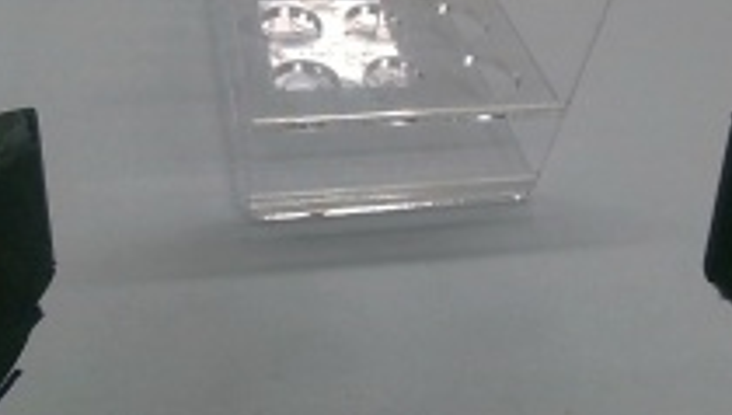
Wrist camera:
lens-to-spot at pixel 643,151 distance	9.2 inches
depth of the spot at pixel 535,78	7.1 inches
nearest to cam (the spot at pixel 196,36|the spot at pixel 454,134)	the spot at pixel 454,134
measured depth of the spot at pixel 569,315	7.5 inches
